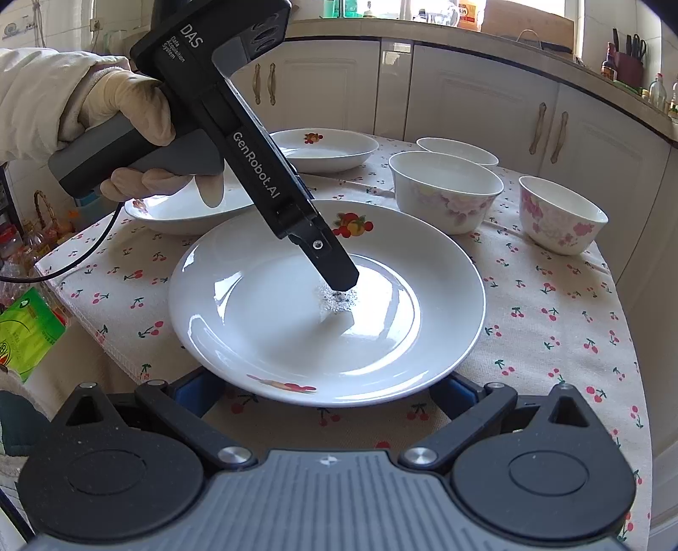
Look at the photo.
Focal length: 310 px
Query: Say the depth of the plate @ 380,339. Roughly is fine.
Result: 15 centimetres
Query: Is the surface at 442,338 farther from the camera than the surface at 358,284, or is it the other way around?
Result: The surface at 358,284
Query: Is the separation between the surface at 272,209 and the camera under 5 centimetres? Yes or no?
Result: No
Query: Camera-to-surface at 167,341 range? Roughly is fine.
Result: 17 centimetres
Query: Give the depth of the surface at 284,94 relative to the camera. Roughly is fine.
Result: 82 centimetres
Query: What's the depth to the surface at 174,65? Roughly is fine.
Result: 11 centimetres
